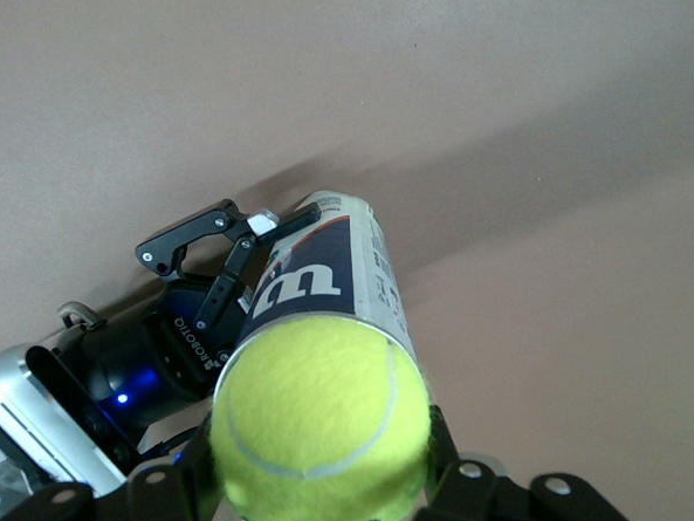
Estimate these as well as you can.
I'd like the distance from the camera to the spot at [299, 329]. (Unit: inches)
About 5.3 in.

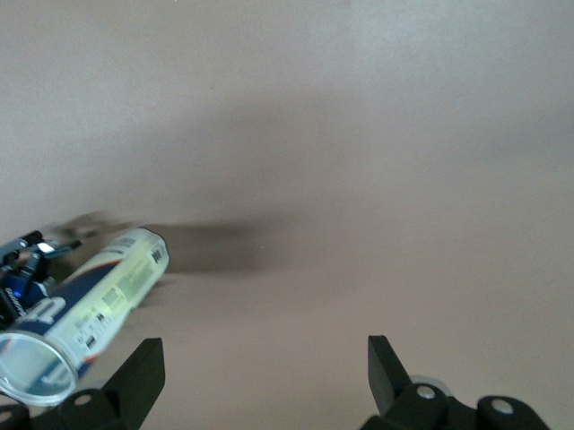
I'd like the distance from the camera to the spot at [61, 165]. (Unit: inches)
About 17.1 in.

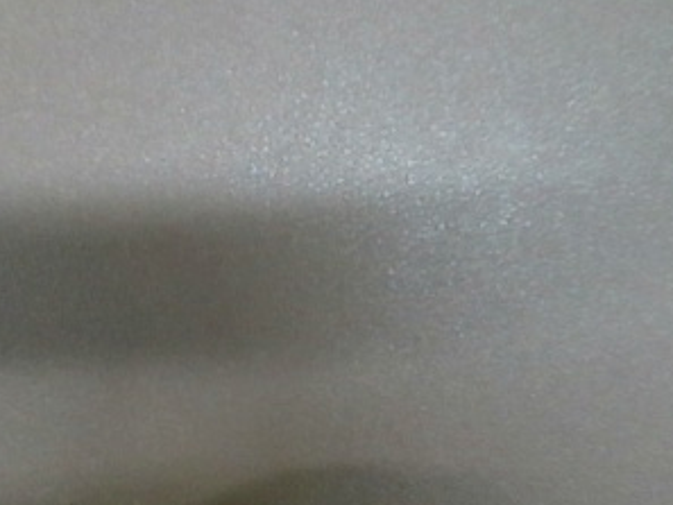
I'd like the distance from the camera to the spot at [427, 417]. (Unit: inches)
About 6.3 in.

